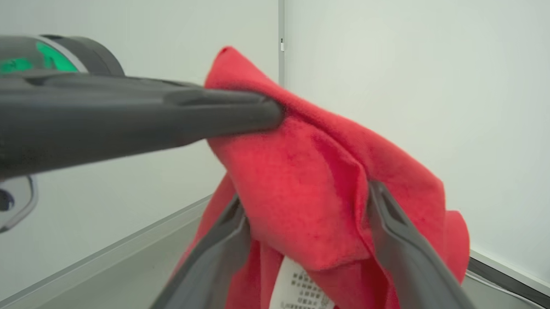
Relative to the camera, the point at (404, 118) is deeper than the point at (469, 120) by 4.5 inches.
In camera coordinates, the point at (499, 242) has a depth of 22.1 inches.
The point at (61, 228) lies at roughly 23.5 inches from the camera.
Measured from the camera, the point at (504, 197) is 21.0 inches away.
